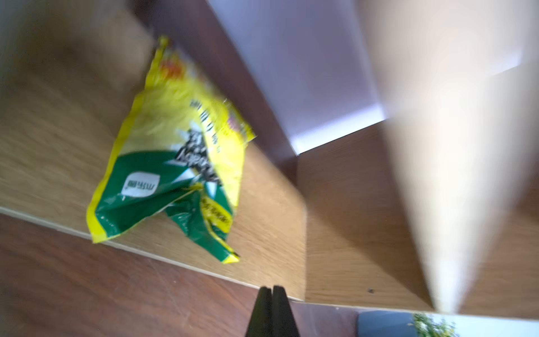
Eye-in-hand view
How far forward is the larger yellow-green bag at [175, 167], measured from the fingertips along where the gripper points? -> 43 mm.
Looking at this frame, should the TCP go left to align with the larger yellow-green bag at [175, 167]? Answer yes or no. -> Yes.
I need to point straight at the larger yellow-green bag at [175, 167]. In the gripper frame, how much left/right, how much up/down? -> Left: 57 mm and up: 41 mm.
